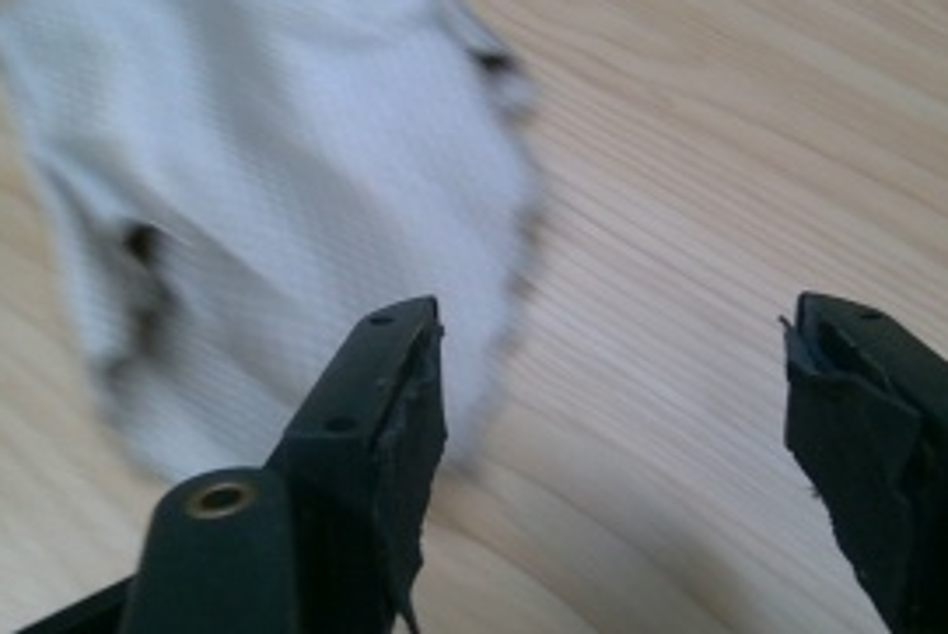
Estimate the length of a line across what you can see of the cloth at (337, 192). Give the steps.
Real size ≈ 10.4 cm
Endpoints: (63, 275), (522, 137)
Size in pixels = √((522 - 63)² + (275 - 137)²) = 479 px
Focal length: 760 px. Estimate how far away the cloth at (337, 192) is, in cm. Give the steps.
Distance = focal length · real size / size in pixels = 760 · 10.4 / 479 = 16.5 cm
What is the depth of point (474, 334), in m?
0.15
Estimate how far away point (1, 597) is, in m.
0.13
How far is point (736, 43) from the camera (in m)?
0.19
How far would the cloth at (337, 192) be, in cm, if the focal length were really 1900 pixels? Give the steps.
Distance = focal length · real size / size in pixels = 1900 · 10.4 / 479 = 41.3 cm
